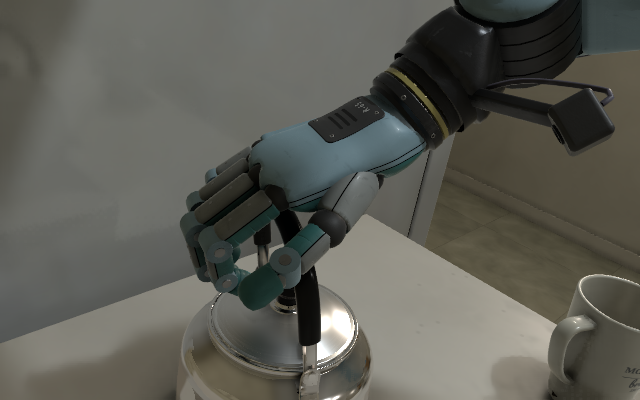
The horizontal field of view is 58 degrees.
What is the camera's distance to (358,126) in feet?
1.110

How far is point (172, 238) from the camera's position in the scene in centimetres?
70.0

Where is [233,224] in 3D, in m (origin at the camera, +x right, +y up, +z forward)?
(-0.048, -0.014, 0.319)

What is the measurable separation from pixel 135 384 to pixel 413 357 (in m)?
0.258

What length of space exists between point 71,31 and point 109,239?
230mm

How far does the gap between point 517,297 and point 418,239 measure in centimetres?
131.0

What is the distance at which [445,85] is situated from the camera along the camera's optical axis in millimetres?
335

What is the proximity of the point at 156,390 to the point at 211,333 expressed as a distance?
11.5 centimetres

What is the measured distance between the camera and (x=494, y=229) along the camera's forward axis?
9.210 feet

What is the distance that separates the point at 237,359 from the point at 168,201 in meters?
0.333

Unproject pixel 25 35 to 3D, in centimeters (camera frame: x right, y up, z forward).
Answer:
(-25.0, 14.0, 48.7)

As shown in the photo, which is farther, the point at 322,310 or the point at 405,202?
the point at 405,202

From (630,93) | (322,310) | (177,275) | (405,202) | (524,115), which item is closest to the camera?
(524,115)

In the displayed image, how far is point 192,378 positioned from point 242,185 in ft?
0.491

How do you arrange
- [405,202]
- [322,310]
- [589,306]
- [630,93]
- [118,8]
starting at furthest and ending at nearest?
[630,93], [405,202], [118,8], [589,306], [322,310]

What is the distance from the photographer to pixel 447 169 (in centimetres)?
324.3

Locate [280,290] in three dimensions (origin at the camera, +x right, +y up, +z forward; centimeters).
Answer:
(-2.1, -4.8, 30.2)

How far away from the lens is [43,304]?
61.1 centimetres

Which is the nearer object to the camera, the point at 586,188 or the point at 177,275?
the point at 177,275

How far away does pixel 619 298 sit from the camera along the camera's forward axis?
20.91 inches

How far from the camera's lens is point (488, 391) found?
0.532 meters

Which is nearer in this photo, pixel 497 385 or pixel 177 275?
pixel 497 385

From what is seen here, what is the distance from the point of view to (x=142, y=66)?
57.5 cm
